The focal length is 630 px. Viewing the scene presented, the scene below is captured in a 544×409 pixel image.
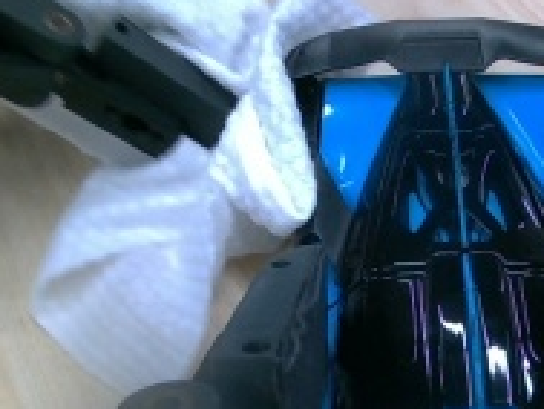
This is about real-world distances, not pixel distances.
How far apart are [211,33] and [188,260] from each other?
5.1 cm

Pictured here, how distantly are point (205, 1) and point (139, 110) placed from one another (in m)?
0.028

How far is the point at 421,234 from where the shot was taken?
95 mm

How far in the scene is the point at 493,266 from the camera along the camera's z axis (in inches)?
3.47

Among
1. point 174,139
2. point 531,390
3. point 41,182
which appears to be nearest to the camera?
point 531,390

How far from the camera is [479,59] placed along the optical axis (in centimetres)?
12.3

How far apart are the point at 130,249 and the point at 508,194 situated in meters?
0.092

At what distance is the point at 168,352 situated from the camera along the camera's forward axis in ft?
0.457

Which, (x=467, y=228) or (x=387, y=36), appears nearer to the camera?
(x=467, y=228)

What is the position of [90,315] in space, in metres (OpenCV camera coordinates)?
(-0.039, 0.025, 0.149)

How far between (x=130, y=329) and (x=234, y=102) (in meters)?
0.055

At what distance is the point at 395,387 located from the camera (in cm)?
8.4

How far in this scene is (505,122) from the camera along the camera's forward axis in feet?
0.368

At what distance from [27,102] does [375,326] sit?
8.9cm

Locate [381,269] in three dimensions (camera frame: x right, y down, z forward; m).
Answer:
(0.017, 0.010, 0.093)

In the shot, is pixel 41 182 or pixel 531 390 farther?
pixel 41 182

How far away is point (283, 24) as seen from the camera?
12.7 centimetres

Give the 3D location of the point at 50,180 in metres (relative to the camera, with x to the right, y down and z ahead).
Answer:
(-0.054, -0.006, 0.173)

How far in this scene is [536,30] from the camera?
0.121 metres

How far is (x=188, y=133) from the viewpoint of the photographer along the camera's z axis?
0.145 meters

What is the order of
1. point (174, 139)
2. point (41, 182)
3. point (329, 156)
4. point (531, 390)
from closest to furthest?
1. point (531, 390)
2. point (329, 156)
3. point (174, 139)
4. point (41, 182)

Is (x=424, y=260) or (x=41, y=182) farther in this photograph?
(x=41, y=182)

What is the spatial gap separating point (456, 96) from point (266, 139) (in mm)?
38
